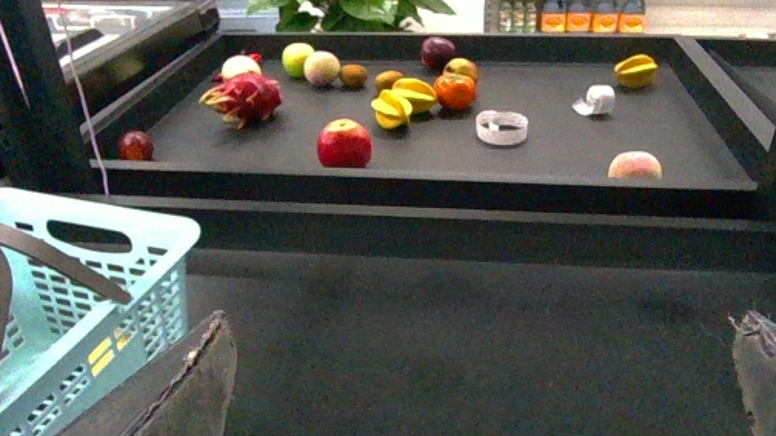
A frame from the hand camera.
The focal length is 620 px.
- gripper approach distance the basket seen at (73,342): 25 centimeters
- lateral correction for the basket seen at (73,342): left
